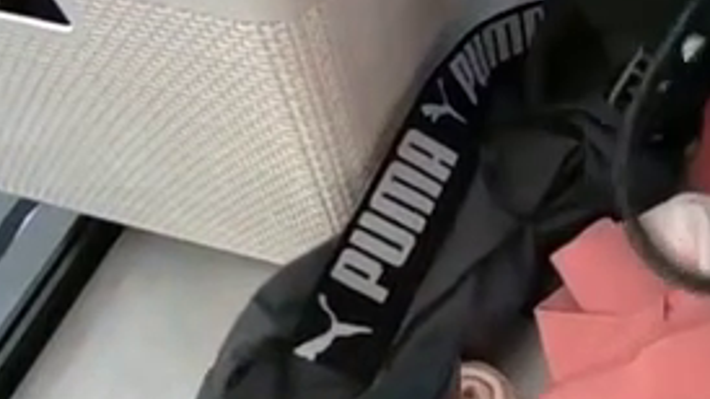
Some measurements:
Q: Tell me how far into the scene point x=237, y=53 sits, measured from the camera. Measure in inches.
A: About 12.1 in
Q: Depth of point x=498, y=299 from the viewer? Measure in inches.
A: About 14.2 in
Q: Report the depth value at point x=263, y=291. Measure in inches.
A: About 14.5 in
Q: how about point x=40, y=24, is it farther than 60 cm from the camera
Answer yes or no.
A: No
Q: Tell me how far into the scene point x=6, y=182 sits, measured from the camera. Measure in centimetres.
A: About 51.2 cm
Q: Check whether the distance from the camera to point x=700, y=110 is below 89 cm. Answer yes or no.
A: Yes
